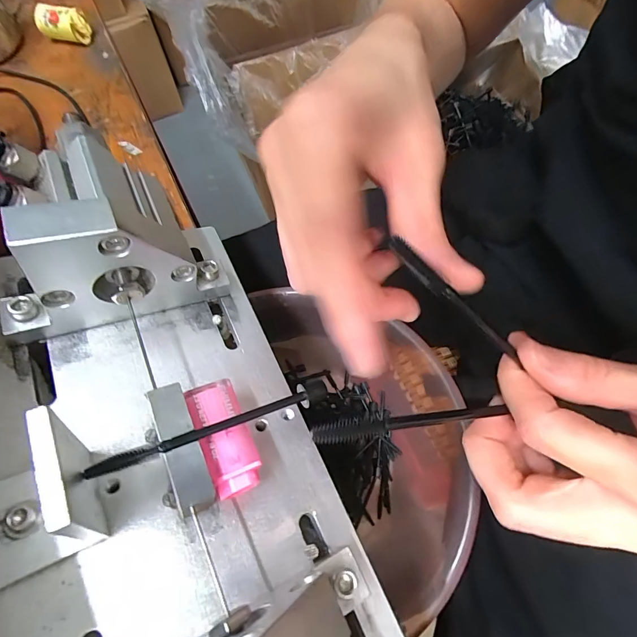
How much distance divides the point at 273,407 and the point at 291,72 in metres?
0.822

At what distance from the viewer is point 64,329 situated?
0.188m

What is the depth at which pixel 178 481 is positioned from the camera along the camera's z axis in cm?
14.4

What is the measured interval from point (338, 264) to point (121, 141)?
0.929 ft

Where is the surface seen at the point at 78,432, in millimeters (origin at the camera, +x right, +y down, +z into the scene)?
(-107, 51, 169)

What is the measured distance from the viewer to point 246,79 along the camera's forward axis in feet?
2.477

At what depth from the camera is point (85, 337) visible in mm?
193

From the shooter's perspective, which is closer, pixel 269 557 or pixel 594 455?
pixel 594 455

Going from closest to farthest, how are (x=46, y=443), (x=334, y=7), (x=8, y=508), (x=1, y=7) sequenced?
(x=46, y=443), (x=8, y=508), (x=1, y=7), (x=334, y=7)

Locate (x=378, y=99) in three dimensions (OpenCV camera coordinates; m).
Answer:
(0.020, -0.072, 0.125)

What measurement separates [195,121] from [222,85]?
25.12 inches

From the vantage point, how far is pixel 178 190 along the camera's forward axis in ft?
0.920

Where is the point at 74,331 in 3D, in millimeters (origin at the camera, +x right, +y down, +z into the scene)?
(-124, 7, 192)

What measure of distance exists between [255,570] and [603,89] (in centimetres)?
28.6

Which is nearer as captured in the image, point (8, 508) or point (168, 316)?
point (8, 508)

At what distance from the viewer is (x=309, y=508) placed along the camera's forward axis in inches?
7.04

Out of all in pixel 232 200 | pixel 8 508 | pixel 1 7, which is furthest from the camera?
pixel 232 200

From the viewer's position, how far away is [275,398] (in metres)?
0.202

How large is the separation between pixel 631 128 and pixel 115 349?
0.925 feet

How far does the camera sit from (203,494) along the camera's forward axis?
14.3 centimetres

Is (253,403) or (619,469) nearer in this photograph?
(619,469)

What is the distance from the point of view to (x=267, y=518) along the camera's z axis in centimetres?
17.3

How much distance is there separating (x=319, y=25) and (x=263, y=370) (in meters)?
1.126
